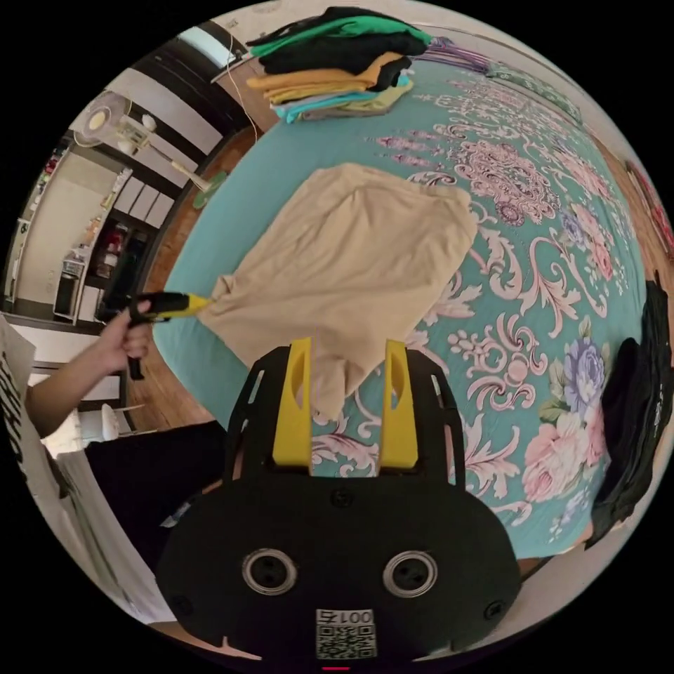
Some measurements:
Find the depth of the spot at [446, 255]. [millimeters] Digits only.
199
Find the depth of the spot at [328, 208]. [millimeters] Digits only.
247
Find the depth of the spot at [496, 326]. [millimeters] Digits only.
184
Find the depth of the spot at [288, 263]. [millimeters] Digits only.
251
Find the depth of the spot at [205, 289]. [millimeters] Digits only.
314
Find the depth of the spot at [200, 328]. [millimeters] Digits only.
301
